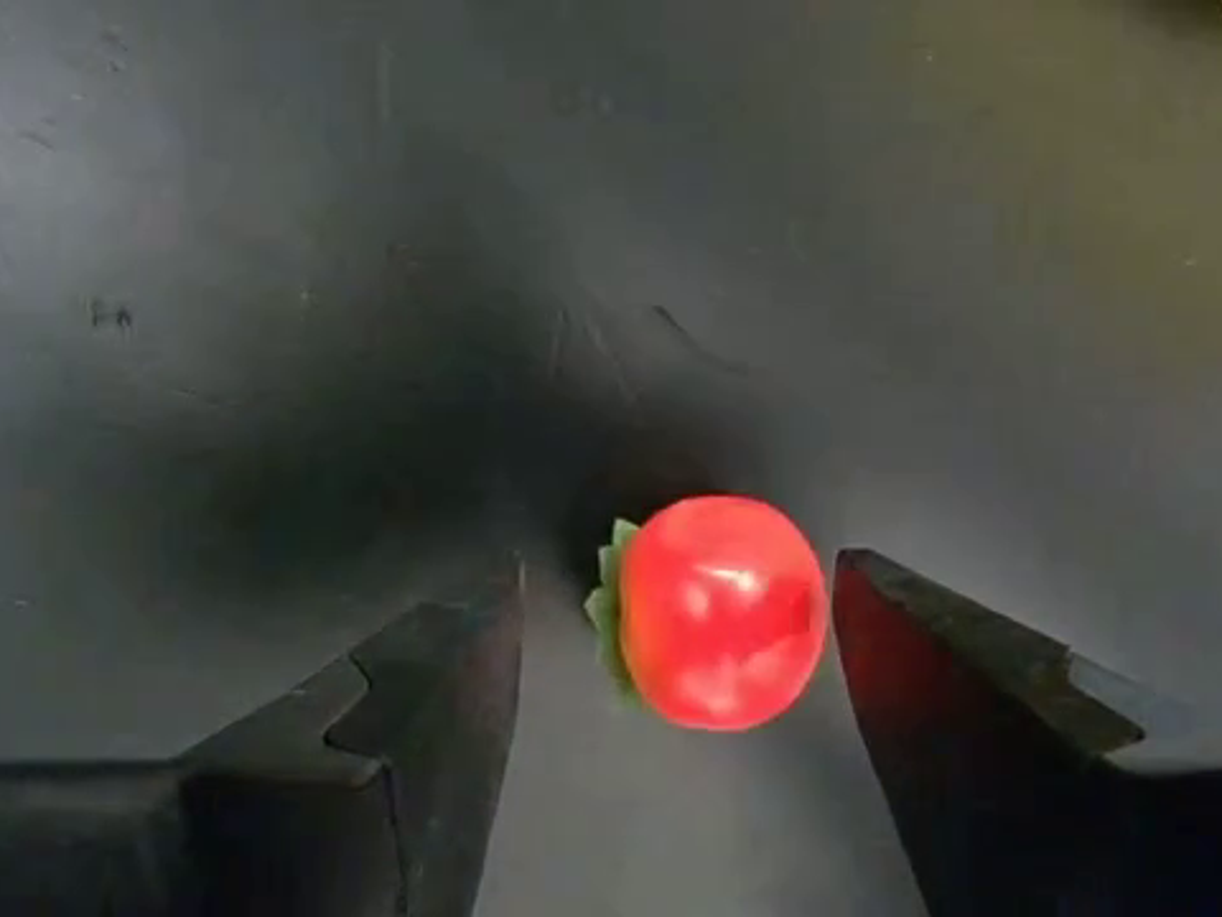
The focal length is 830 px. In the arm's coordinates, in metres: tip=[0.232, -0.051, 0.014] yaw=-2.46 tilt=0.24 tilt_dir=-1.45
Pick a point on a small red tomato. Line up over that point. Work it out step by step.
Small red tomato: at (724, 610)
Where the gripper would land: (700, 592)
Offset right in the picture ≈ 0.002 m
Offset up in the picture ≈ -0.002 m
Picture right, in the arm's axes = (cos(yaw), sin(yaw)) = (cos(-2.46), sin(-2.46)) = (-0.777, -0.630)
Picture up, in the arm's axes = (-sin(yaw), cos(yaw)) = (0.630, -0.777)
Move = offset right × picture right + offset up × picture up = 0.002 × (-0.777, -0.630) + (-0.002) × (0.630, -0.777) = (-0.003, 0.000) m
Target = tip + move = (0.232, -0.051) + (-0.003, 0.000) = (0.229, -0.051) m
Length of the move = √((-0.003)² + 0.000²) = 0.003 m
Already lined up (within 0.02 m)? 0.003 < 0.02, so yes
